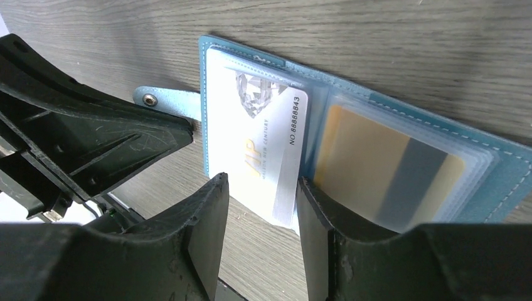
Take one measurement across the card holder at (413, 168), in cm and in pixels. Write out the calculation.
Actual size ≈ 15.5 cm
Opposite edges: (203, 115), (503, 217)
Apparent size = √((503 - 203)² + (217 - 115)²) = 317 px
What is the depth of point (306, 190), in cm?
11.8
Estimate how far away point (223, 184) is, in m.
0.13
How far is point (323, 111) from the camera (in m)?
0.12
